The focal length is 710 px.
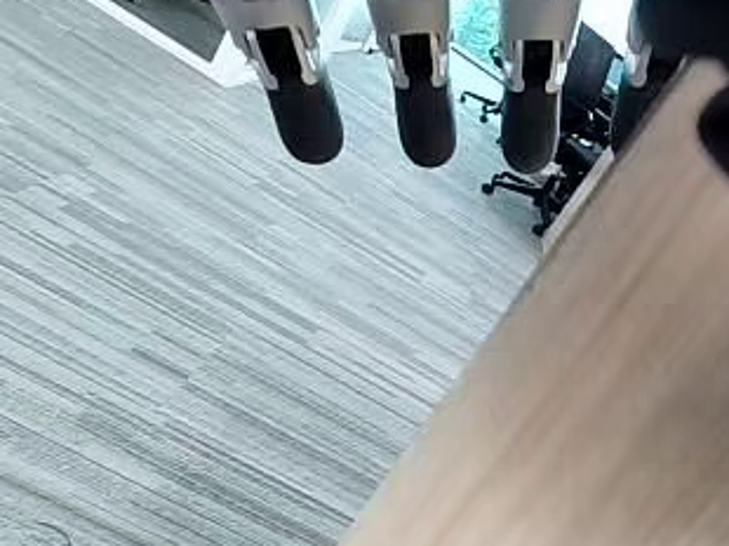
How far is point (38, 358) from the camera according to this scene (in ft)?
3.96

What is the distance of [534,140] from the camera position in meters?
0.16

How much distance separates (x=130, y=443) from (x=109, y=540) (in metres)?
0.18

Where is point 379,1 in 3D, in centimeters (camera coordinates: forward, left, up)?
(12.7, -0.3, 4.7)

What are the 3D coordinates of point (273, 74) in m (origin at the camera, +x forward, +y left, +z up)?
(0.156, 0.018, 0.041)

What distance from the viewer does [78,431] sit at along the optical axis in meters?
1.11

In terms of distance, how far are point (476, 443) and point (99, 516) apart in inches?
39.57

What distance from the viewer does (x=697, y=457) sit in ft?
0.33

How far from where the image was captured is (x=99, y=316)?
136.3 centimetres

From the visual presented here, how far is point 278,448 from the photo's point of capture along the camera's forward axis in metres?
1.26

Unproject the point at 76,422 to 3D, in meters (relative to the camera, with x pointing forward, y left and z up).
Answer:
(1.130, 0.402, -0.215)

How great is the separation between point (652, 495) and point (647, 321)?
31mm

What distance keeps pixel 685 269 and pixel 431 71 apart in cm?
8.2

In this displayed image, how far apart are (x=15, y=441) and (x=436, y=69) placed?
1050mm

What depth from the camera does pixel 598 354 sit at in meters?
0.10

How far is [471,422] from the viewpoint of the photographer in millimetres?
114

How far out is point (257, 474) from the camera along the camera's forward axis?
3.918ft

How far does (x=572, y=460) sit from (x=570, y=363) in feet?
0.06
